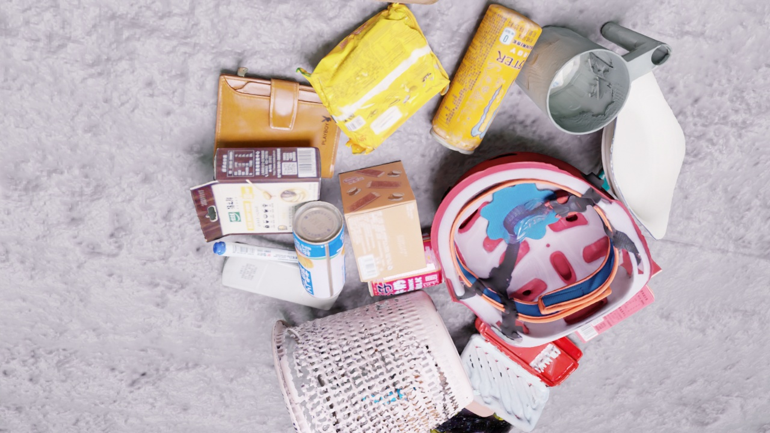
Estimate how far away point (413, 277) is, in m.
0.65
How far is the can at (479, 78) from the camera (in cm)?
57.4
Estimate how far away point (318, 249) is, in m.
0.59
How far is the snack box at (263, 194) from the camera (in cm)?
59.0
